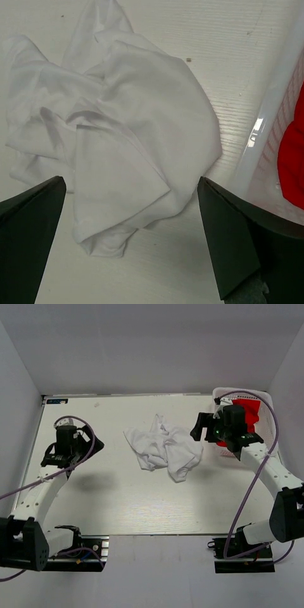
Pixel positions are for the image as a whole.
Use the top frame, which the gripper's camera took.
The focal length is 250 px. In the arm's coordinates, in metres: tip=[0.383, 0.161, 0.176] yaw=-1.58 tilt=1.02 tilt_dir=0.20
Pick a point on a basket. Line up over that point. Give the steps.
Basket: at (268, 126)
Spot straight below the gripper: (175, 181)
Gap right in the image ≈ 0.085 m
Gap up in the image ≈ 0.042 m
Image right, in the arm's axes = (cos(yaw), sin(yaw)) = (cos(-1.58), sin(-1.58)) = (-0.009, -1.000)
Image up, in the arm's axes = (-sin(yaw), cos(yaw)) = (1.000, -0.009)
Move = gap right × image right + gap up × image up = 0.085 × (-0.009, -1.000) + 0.042 × (1.000, -0.009) = (0.041, -0.085) m
Target = tip + move = (0.383, 0.161) + (0.041, -0.085) = (0.424, 0.076) m
Distance to move = √(0.041² + (-0.085)²) = 0.094 m
Lined up already (within 0.02 m)? 0.094 ≥ 0.02, so no
